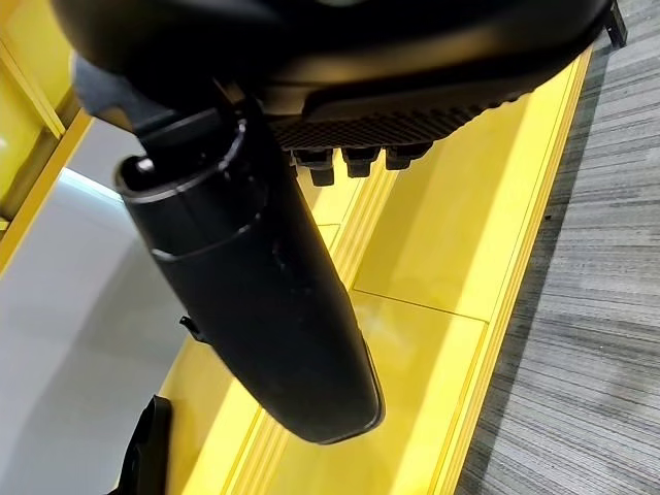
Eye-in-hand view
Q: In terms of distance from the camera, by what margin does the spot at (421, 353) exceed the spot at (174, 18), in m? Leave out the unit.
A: 0.534
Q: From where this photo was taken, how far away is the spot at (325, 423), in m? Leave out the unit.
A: 0.085
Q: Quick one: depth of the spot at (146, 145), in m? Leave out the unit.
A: 0.051
